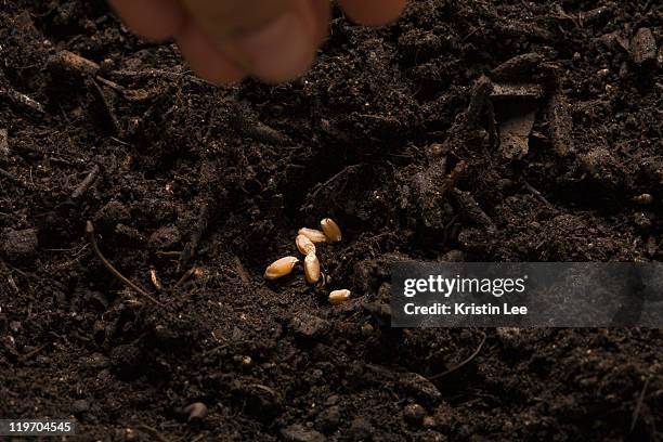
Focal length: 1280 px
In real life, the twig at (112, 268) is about two centimetres long.
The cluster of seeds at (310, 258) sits twenty-five centimetres from the camera.
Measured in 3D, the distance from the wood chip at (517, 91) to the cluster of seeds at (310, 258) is five centimetres.
